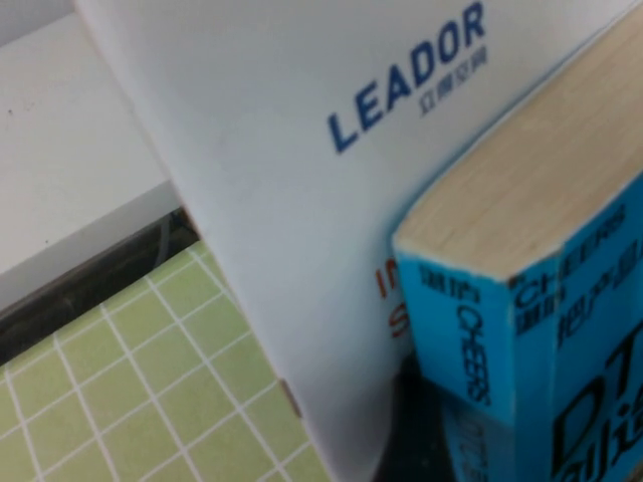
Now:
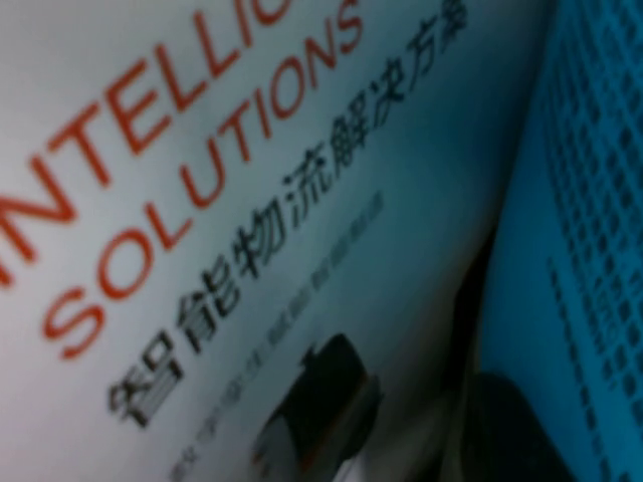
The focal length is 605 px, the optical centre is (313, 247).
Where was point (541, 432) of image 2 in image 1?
on the gripper
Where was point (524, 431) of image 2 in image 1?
on the gripper
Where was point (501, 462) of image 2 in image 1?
on the gripper
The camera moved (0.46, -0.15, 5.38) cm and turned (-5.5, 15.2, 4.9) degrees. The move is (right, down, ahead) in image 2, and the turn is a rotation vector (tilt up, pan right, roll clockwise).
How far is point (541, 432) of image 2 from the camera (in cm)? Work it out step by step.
In image 1: it moves with the camera, so can't triangulate
Depth ≈ 8.8 cm
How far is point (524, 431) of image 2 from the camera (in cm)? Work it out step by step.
In image 1: it moves with the camera, so can't triangulate
Depth ≈ 8.8 cm
